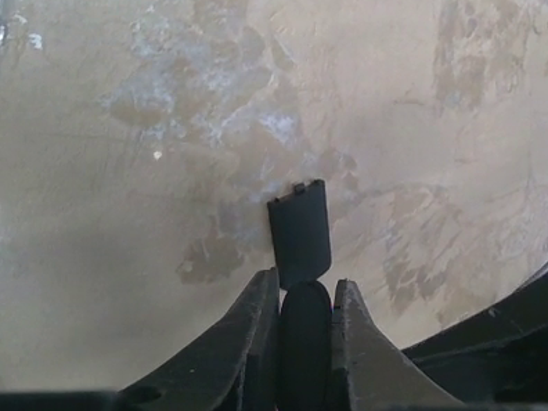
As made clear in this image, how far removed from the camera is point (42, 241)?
0.698 feet

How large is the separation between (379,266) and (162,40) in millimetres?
213

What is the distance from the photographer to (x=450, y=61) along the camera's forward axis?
363mm

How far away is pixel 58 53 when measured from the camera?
0.200 m

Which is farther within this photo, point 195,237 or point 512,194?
point 512,194

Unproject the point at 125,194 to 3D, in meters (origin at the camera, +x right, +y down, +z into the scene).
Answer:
(-0.060, -0.005, 0.230)

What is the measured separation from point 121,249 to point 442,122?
0.243 m

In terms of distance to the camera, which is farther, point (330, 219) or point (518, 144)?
point (518, 144)

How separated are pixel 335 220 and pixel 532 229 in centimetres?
31.7

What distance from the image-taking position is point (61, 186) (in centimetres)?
21.2

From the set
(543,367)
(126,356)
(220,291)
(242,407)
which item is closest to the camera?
(242,407)

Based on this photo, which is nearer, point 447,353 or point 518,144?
point 447,353

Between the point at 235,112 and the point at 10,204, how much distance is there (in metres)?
0.102

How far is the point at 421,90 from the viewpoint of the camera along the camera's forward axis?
348 mm

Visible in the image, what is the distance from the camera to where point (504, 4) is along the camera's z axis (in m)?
0.395

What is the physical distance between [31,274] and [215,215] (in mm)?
83

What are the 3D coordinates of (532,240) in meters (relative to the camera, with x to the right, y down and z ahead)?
(0.273, 0.037, 0.545)

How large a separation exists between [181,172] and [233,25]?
6.9cm

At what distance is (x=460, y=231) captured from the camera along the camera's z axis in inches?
16.96

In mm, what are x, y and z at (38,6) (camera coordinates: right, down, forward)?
(-80, -68, 192)

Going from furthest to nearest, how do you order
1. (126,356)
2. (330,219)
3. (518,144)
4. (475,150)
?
(518,144), (475,150), (330,219), (126,356)

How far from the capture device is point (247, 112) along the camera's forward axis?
0.855 feet

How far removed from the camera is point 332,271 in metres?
0.332
